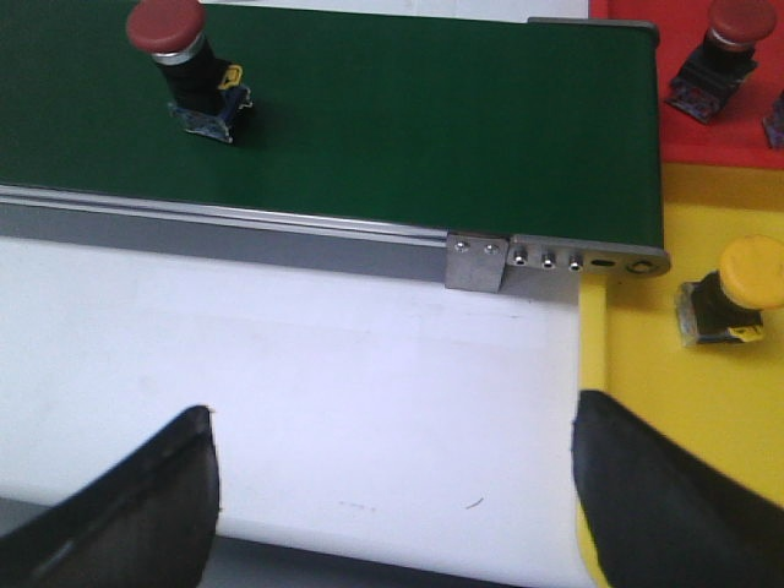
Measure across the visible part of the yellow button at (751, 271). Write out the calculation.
True span ≈ 3.6 cm
Opposite edges: (751, 235), (751, 308)
Span in pixels = 308 - 235 = 73 px
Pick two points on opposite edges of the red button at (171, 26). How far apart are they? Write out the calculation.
True span ≈ 3.7 cm
Opposite edges: (126, 26), (202, 26)
Span in pixels = 202 - 126 = 76 px
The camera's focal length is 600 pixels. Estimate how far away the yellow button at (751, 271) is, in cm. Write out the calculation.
Distance = focal length * true span / span in pixels = 600 * 3.6 / 73 = 29.6 cm
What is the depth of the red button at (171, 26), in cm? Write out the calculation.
Distance = focal length * true span / span in pixels = 600 * 3.7 / 76 = 29.2 cm
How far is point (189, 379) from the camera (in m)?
0.367
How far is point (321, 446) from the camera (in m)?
0.344
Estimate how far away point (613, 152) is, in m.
0.330
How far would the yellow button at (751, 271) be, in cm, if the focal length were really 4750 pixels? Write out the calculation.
Distance = focal length * true span / span in pixels = 4750 * 3.6 / 73 = 234.2 cm
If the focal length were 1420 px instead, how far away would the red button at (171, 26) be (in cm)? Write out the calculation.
Distance = focal length * true span / span in pixels = 1420 * 3.7 / 76 = 69.1 cm
